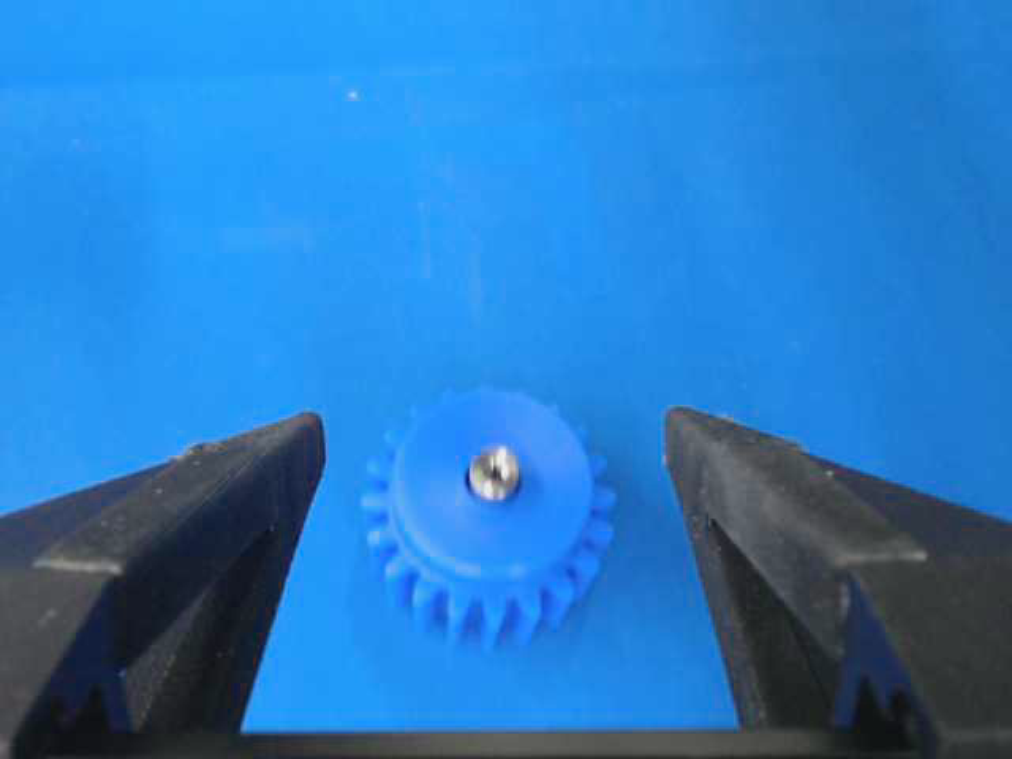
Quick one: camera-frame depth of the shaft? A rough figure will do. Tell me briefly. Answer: Maybe 24 cm.
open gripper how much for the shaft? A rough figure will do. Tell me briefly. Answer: Close to 1 cm.
